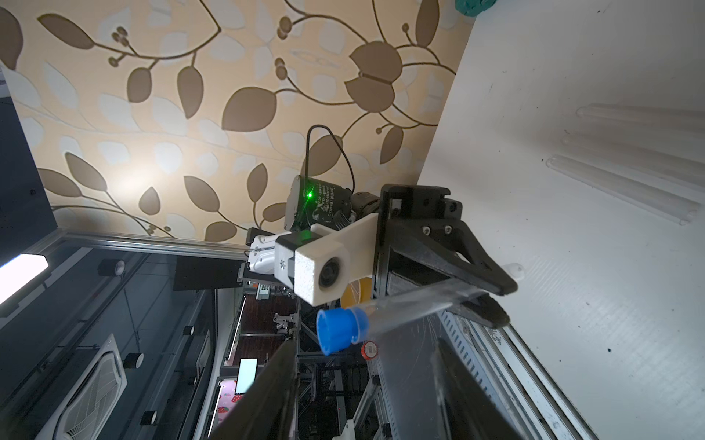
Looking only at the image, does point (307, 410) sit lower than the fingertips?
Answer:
yes
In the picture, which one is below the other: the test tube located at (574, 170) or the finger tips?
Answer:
the finger tips
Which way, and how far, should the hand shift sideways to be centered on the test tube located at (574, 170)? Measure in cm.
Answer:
right by 26.8
